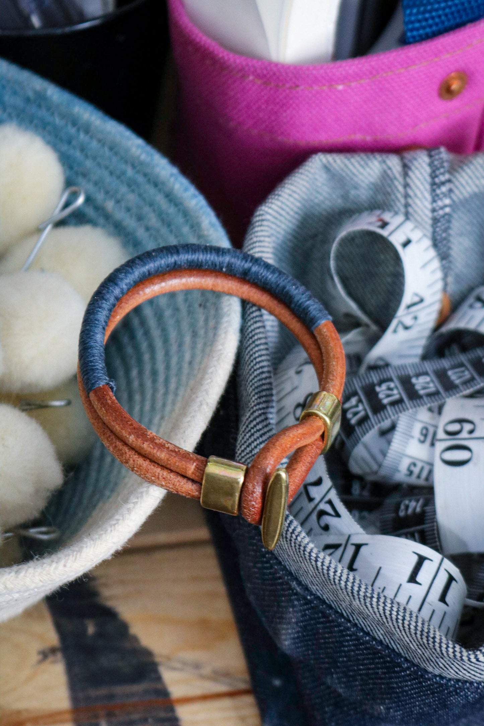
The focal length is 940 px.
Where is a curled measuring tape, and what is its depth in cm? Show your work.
Position in the image: (350, 537)
Edges: (274, 380), (448, 635)
Size in pixels = sqrt((448 - 274)**2 + (635 - 380)**2) = 309 px
Physical size ~ 9.0 cm
Depth = focal length * physical size / size in pixels = 940 * 9.0 / 309 = 27.4 cm
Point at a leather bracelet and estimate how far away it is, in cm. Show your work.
Position in the image: (173, 460)
Edges: (145, 253), (280, 530)
Size in pixels = sqrt((280 - 145)**2 + (530 - 253)**2) = 308 px
Physical size ~ 8.2 cm
Depth = focal length * physical size / size in pixels = 940 * 8.2 / 308 = 25.0 cm
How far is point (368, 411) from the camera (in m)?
0.310
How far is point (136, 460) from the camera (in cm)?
23.8
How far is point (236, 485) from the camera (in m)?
0.230
